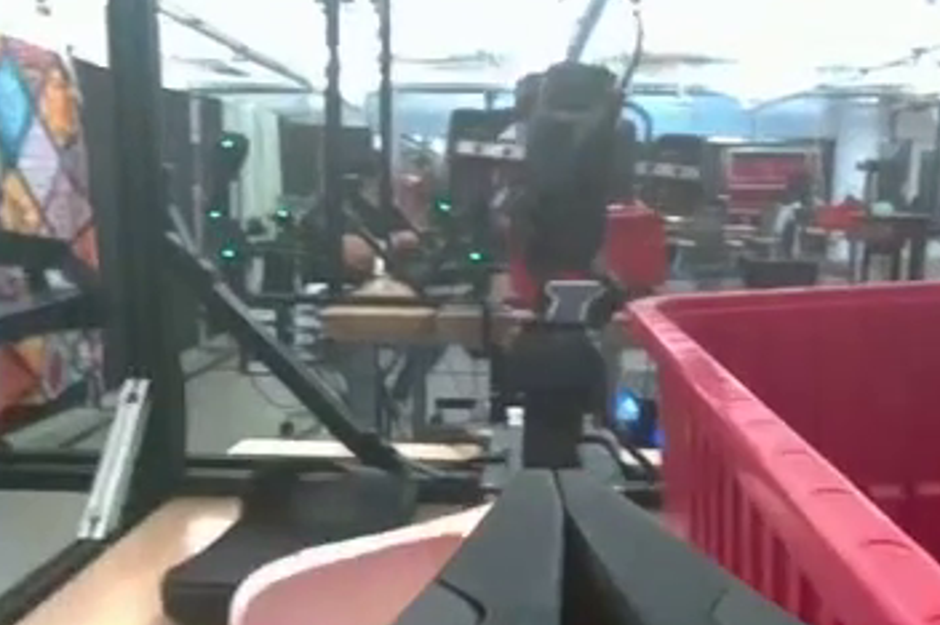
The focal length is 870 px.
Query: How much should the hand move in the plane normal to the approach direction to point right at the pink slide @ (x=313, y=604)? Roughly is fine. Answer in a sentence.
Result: The sideways and vertical offset from the gripper's axis to the pink slide @ (x=313, y=604) is 10 cm left and 22 cm down.
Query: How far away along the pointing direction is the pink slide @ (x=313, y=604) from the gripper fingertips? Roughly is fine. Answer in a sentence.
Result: The fingertips would draw level with the pink slide @ (x=313, y=604) after a forward move of 30 cm.
